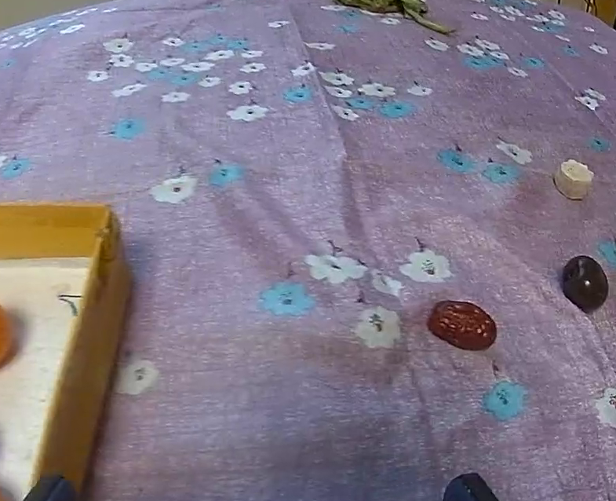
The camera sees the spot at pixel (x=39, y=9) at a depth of 100 cm.
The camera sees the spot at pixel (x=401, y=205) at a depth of 26 cm.
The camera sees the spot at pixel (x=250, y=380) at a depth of 18 cm.
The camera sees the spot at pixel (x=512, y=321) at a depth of 21 cm.
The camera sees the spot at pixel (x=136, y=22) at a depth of 45 cm.
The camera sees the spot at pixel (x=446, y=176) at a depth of 28 cm.
